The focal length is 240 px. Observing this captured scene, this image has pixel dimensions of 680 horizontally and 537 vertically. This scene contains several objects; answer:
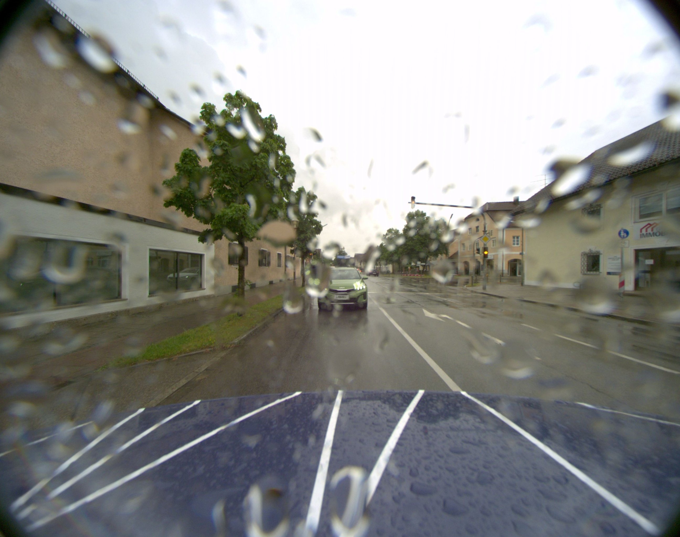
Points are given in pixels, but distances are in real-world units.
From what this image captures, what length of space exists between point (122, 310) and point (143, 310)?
2.28ft

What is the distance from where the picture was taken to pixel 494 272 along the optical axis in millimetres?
39722

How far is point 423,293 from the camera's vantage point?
14956mm

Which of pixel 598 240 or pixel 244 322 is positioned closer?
pixel 244 322

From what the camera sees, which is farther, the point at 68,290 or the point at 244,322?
the point at 68,290

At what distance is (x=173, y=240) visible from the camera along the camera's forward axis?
8.81 meters

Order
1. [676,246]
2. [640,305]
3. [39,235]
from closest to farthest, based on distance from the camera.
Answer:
[39,235], [640,305], [676,246]

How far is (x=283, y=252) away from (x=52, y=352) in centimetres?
1835

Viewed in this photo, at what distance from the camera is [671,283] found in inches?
505

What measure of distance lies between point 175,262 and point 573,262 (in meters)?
23.3

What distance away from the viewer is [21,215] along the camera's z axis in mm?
4754

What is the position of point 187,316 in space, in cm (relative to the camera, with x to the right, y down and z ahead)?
(-505, 148, 782)

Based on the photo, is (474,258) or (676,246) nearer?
(676,246)

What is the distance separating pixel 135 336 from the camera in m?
5.68

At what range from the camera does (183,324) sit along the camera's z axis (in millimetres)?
6861

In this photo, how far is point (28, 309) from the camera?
23.2 ft

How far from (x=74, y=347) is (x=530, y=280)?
25.2 metres

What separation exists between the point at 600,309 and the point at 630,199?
782 centimetres

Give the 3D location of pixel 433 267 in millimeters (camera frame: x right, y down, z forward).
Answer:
(26456, -1178, 68292)

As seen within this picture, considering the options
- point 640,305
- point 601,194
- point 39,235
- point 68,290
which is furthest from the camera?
point 601,194

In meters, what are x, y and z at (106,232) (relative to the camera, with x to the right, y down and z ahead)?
(-6.31, -1.05, 6.42)

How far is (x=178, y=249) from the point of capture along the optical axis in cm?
906

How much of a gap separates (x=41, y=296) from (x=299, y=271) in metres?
22.4
